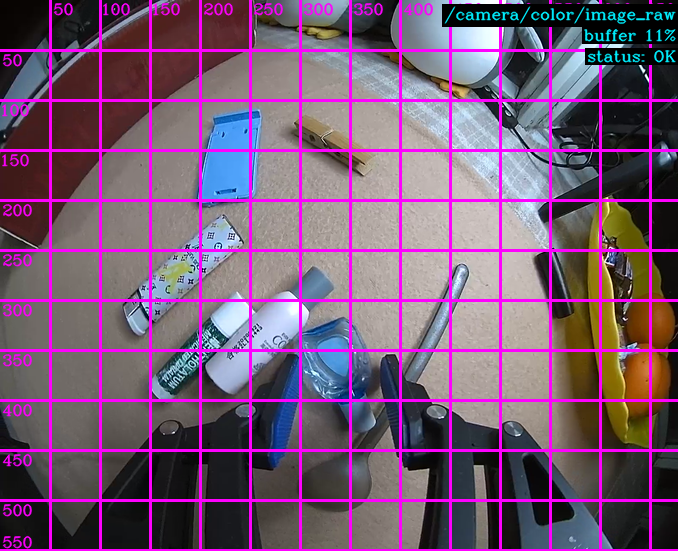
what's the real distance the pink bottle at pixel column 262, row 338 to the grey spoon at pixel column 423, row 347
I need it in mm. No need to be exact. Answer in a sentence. I'd say 81 millimeters.
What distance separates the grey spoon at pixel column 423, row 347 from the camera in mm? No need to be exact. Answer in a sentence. The grey spoon at pixel column 423, row 347 sits about 132 millimeters away.
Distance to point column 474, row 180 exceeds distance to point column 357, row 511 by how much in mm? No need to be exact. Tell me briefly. 51 millimeters more distance.
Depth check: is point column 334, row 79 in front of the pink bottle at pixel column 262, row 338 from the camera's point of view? no
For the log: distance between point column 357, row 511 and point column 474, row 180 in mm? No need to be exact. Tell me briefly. ~232 millimeters
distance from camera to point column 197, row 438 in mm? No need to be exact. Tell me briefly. About 66 millimeters from the camera.
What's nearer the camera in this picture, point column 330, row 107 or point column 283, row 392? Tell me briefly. Point column 283, row 392, by the look of it.
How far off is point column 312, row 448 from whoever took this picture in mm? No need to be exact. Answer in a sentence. That's 117 millimeters.
